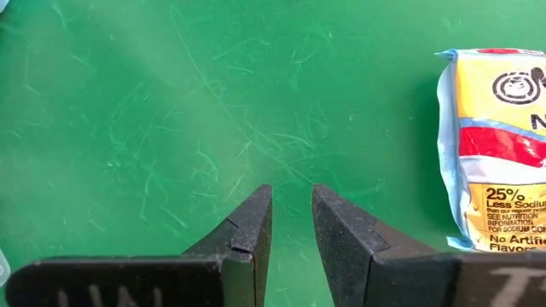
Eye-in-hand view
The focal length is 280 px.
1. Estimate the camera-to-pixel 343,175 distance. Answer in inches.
7.2
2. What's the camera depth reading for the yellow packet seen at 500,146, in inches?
5.4
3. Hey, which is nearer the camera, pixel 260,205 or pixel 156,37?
pixel 260,205
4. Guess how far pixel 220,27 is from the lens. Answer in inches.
8.4
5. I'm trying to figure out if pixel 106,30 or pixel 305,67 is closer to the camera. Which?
pixel 305,67
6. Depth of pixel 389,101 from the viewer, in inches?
7.1
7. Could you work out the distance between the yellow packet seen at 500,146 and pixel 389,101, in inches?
2.6
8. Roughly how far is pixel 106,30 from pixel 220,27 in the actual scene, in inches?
4.2
